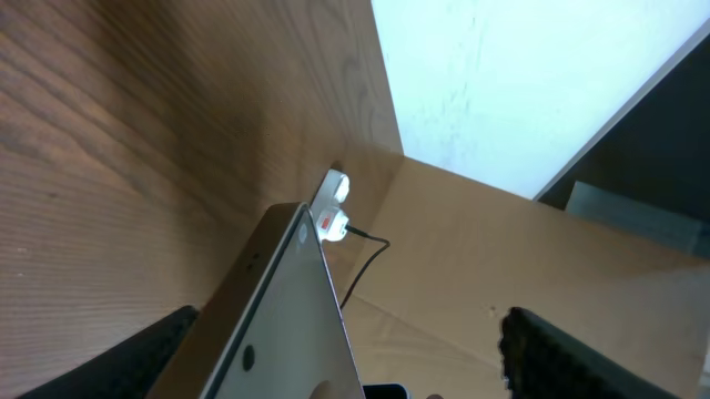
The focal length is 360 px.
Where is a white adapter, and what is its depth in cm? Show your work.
Position in the image: (331, 220)
Opposite edges: (328, 239), (331, 170)
Apparent size = sqrt((331 - 328)**2 + (239 - 170)**2) = 69 px
Actual size ~ 11.4 cm
Distance from the camera = focal length * actual size / apparent size = 360 * 11.4 / 69 = 59.5 cm
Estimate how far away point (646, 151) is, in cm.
66.8
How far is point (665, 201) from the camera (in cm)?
80.3
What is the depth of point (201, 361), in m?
0.074
